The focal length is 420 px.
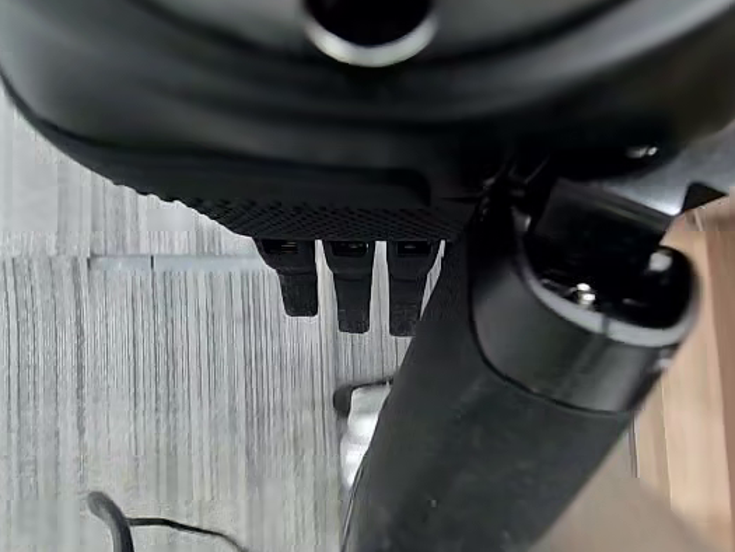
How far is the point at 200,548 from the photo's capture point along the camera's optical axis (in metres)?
0.57

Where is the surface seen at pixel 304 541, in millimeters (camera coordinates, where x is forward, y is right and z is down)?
(592, -92, 387)

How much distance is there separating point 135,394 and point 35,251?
241 mm

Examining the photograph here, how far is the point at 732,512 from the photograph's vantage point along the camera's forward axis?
598 mm

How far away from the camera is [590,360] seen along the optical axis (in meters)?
0.06

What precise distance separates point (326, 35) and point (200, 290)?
632mm

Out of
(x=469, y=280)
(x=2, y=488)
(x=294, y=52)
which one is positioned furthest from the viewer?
(x=2, y=488)

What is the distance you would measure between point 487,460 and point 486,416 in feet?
0.04

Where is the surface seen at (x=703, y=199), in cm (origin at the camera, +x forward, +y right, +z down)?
(6.4, 5.2, -1.2)

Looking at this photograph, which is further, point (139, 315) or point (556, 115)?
point (139, 315)

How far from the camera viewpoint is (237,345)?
626mm

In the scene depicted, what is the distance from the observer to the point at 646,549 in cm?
10.5

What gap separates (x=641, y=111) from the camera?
0.177 ft

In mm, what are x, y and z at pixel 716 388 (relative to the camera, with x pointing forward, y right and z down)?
(628, 552, 178)

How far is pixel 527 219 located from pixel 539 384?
27 mm

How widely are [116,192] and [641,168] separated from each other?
720mm

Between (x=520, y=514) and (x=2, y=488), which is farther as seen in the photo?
(x=2, y=488)

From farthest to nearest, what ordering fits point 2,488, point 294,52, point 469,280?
point 2,488
point 469,280
point 294,52

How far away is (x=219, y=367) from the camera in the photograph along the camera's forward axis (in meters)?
0.62

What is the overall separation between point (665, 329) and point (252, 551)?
68.1cm

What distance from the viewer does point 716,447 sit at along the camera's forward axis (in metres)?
0.61

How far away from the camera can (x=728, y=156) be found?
6.2cm

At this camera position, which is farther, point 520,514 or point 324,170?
point 520,514
